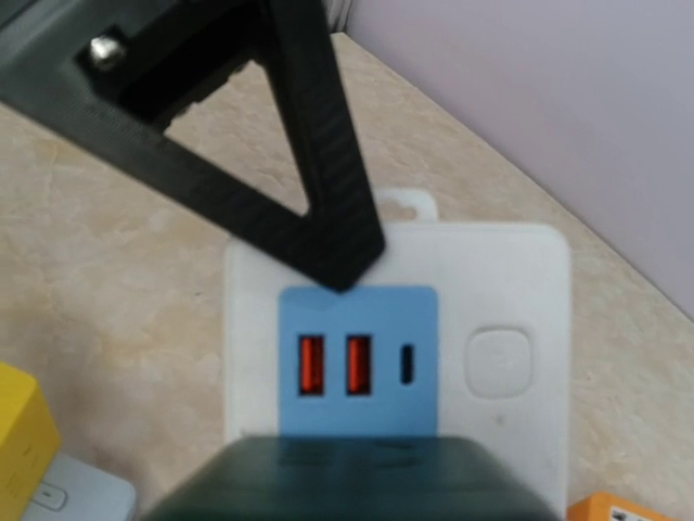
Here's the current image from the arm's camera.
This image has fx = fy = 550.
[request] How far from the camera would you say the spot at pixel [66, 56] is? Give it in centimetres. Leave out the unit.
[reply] 8.5
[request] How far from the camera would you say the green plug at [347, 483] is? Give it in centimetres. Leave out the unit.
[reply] 7.5
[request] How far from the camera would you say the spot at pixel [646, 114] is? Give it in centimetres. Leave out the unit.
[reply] 46.0
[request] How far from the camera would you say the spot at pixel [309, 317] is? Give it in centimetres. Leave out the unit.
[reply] 11.3
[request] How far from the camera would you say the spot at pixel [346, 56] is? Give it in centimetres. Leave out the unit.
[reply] 63.6
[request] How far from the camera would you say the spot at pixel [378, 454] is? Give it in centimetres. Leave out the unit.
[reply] 9.5
